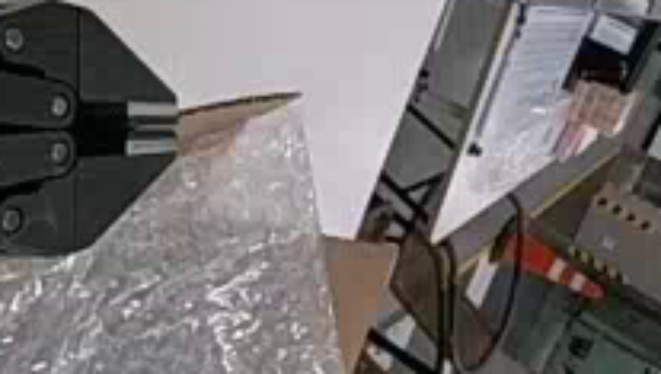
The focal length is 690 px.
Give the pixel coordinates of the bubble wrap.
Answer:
(145, 356)

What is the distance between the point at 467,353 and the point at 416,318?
0.19m

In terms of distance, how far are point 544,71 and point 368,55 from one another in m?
0.79

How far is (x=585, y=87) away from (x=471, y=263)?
3.21 m

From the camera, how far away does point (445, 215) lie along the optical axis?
1.21 m

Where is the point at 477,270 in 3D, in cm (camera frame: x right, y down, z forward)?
(104.5, 58.8, 484.9)

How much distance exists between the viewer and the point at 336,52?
466 mm

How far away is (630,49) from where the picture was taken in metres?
1.38

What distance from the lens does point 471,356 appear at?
2076mm

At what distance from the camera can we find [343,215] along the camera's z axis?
23.72 inches

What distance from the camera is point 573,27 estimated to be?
1226 millimetres

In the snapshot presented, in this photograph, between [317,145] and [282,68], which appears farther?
[317,145]

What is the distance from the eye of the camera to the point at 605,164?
7922 millimetres

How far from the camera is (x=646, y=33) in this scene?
1362mm

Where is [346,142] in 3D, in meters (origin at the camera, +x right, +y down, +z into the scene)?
(0.014, -0.035, 0.540)

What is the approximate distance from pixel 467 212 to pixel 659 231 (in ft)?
23.18
